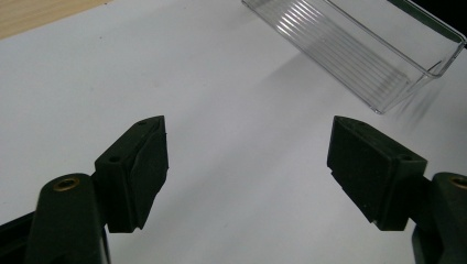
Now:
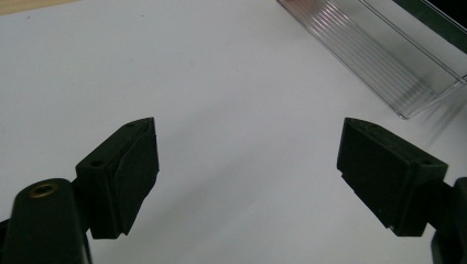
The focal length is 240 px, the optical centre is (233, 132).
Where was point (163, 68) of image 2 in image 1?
[125, 91]
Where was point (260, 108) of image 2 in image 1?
[229, 122]
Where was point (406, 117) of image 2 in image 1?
[382, 111]
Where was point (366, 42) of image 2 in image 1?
[337, 36]
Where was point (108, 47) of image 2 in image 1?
[65, 75]
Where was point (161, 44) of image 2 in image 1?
[121, 64]
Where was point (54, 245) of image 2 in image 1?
on the gripper
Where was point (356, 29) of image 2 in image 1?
[327, 23]
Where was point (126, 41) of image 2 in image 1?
[83, 65]
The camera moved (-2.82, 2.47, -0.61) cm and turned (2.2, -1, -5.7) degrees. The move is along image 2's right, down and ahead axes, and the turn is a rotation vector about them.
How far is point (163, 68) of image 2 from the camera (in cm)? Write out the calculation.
In image 1: (125, 91)
Lens distortion: small
Without the rotation = (125, 91) rotated by (-2.2, 1, 5.7) degrees = (135, 91)
Parallax in x = 135 - 163 = -28 px
Pixels from centre = 135 - 233 = -98 px
Depth = (focal length * move right - pixels from centre * move ahead) / parallax = (240 * (-2.82) - (-98) * (-0.61)) / (-28) = (-676.8 - 59.78) / (-28) = -736.58 / (-28) = 26.3 cm
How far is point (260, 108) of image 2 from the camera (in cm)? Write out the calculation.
In image 1: (229, 122)
Lens distortion: small
Without the rotation = (229, 122) rotated by (-2.2, 1, 5.7) degrees = (234, 131)
Parallax in x = 234 - 260 = -26 px
Pixels from centre = 234 - 233 = 1 px
Depth = (focal length * move right - pixels from centre * move ahead) / parallax = (240 * (-2.82) - 1 * (-0.61)) / (-26) = (-676.8 - (-0.61)) / (-26) = -676.19 / (-26) = 26.0 cm
